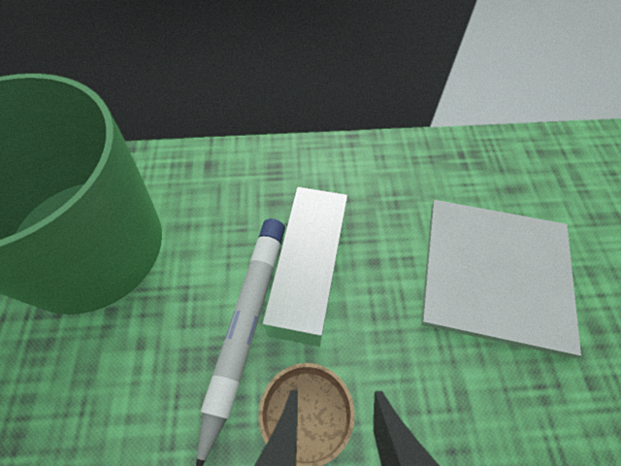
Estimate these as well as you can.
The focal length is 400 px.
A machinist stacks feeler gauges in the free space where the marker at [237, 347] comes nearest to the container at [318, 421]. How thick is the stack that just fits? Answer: 12mm
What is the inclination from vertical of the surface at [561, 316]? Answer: 90 deg
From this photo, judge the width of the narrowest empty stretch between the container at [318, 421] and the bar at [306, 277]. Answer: 11mm
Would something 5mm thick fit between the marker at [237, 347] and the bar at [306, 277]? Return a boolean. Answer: false
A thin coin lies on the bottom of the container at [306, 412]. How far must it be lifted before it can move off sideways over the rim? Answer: 12mm
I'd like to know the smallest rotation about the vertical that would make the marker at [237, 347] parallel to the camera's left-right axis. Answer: 77 deg
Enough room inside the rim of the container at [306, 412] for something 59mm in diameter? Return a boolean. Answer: false
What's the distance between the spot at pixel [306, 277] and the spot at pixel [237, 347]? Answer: 41mm
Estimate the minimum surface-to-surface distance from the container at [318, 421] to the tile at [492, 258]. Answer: 47mm
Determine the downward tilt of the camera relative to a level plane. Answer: 61 deg
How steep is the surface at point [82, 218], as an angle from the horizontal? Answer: 88 deg
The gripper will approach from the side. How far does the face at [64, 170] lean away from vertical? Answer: 5 deg
